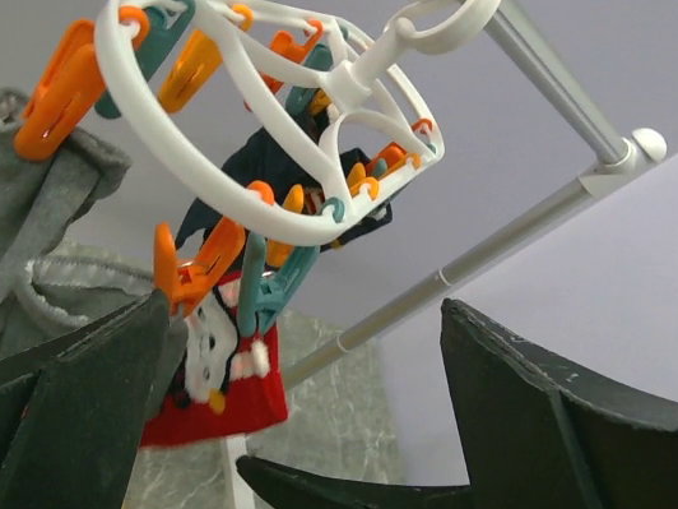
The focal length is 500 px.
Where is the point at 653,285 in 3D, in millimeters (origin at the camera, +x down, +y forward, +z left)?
(47, 773, -481)

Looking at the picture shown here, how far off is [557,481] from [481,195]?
77.5 centimetres

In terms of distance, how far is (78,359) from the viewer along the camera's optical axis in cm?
9.5

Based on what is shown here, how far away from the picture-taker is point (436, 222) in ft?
2.767

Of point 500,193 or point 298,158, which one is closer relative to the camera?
point 298,158

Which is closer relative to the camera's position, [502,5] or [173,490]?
[502,5]

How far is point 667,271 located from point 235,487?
2.304 ft

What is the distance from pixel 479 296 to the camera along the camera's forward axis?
0.983 metres

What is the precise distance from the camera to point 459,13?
8.80 inches

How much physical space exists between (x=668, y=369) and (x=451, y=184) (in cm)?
40.6

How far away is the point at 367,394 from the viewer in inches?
38.64

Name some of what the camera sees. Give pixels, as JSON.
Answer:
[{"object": "orange pin", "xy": [64, 84]}]

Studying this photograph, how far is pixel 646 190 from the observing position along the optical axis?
82.7 centimetres

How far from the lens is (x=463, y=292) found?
3.324 ft

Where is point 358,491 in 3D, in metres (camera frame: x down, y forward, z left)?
(0.101, 0.214, -0.008)

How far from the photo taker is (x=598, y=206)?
87.7 cm

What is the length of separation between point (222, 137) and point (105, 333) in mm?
572

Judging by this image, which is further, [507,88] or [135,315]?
[507,88]
